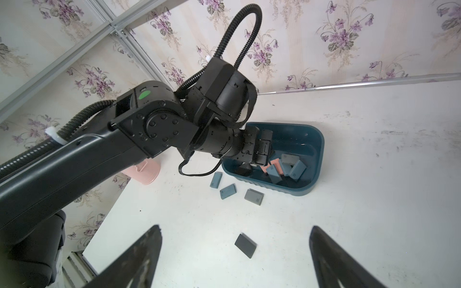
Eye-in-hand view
lateral correction for the lone black eraser - right
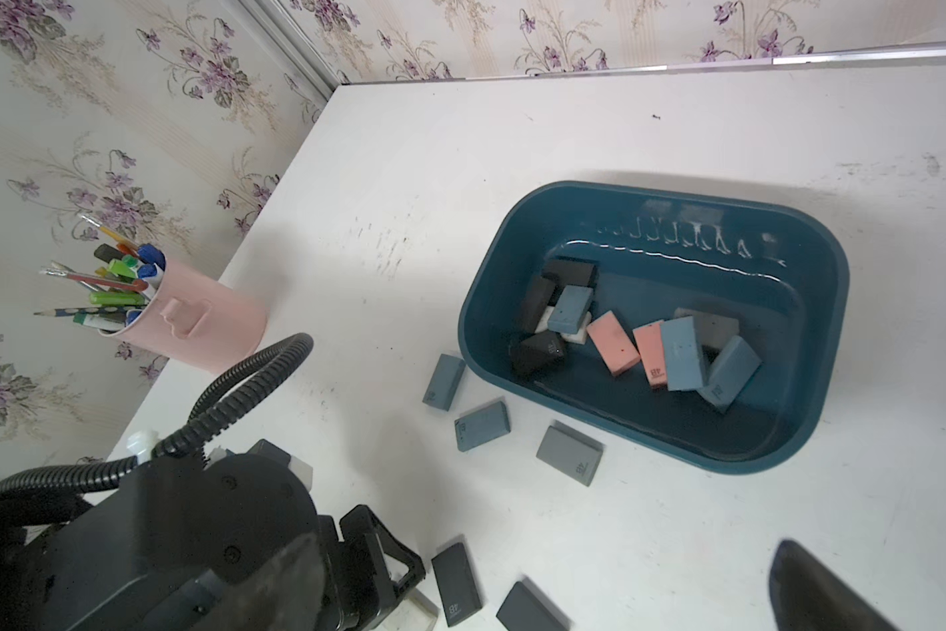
lateral correction for the storage box located at (688, 258) - right
